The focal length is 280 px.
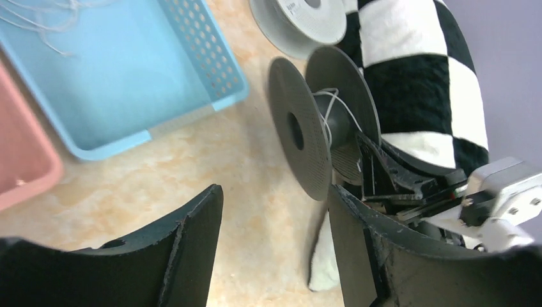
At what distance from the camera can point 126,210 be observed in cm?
31.7

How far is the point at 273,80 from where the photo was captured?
14.44 inches

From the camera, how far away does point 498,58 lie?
680 millimetres

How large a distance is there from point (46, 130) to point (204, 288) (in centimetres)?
29.3

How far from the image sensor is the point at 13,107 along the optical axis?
0.227 m

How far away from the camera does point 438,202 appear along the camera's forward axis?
236 mm

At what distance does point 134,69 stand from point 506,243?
0.409 metres

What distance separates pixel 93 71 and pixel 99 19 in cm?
7.3

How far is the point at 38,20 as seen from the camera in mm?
304

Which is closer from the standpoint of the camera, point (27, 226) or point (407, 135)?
point (27, 226)

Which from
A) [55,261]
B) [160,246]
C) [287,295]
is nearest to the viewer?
[55,261]

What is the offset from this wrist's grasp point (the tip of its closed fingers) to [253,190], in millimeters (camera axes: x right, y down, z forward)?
(-34, 38, 276)

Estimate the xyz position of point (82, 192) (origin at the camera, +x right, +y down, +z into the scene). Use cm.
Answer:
(-20.9, 4.2, 29.6)

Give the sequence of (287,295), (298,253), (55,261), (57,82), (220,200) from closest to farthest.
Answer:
(55,261) → (220,200) → (57,82) → (287,295) → (298,253)

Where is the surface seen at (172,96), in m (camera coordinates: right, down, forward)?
(-0.141, -0.079, 0.379)

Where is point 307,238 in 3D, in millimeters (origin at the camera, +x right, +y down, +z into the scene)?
(55, 144, 468)

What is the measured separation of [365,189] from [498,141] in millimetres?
581

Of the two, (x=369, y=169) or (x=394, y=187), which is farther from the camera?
(x=369, y=169)

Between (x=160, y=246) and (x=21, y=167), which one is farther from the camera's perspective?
(x=21, y=167)

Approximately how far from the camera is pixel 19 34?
291mm

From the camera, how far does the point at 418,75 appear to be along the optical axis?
0.485 m

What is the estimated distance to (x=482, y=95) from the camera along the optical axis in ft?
2.315

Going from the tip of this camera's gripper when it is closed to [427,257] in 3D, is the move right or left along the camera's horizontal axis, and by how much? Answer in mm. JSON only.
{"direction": "right", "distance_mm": 28}

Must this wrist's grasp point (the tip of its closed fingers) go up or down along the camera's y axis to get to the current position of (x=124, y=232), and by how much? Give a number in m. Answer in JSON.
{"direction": "down", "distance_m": 0.070}

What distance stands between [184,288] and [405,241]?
6.6 cm

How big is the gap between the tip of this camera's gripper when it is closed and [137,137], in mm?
176

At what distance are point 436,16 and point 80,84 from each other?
60.7 cm
